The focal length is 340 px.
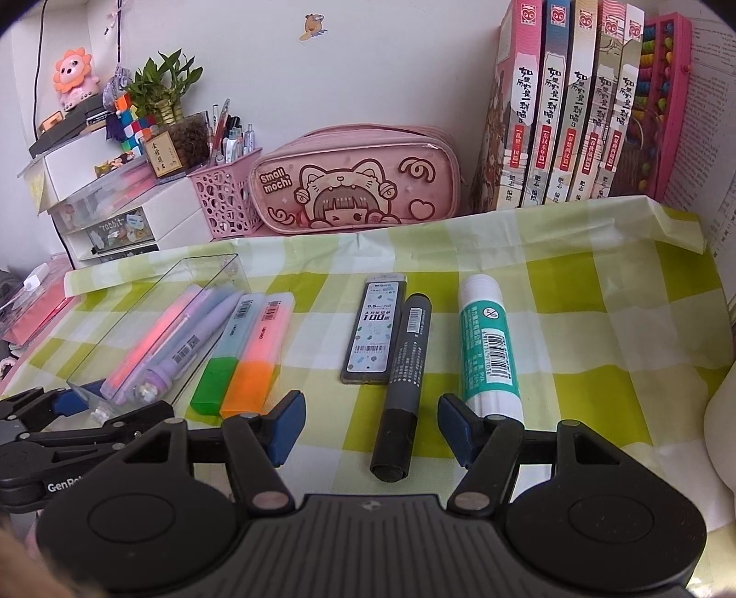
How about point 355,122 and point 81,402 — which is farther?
point 355,122

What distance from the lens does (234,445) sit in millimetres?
74

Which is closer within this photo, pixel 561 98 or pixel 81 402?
pixel 561 98

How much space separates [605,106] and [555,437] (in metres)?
0.22

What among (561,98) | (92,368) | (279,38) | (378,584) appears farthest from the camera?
(279,38)

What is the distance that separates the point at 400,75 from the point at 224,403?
0.38 meters

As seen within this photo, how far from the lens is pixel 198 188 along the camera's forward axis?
15.29 inches

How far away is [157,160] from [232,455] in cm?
46.2

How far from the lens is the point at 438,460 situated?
0.506 feet

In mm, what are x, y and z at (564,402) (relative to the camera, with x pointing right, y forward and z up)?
(106, 162, -45)

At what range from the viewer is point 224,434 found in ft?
0.26

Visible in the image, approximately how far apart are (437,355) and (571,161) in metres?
0.17

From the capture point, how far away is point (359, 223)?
35.3 cm

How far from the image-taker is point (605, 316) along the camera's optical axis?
0.668ft

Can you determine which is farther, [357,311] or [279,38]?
[279,38]

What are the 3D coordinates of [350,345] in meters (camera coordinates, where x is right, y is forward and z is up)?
(-0.013, 0.225, -0.017)

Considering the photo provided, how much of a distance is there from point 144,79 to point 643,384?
61.8 cm

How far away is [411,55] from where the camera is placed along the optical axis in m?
0.30

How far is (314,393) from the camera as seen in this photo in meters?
0.20

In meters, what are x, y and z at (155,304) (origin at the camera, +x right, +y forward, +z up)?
(-0.237, 0.326, 0.017)

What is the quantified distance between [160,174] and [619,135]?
51.8 cm

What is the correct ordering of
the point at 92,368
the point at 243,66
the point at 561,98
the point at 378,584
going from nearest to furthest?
the point at 378,584, the point at 561,98, the point at 92,368, the point at 243,66

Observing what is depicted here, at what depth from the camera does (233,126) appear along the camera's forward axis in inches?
14.53
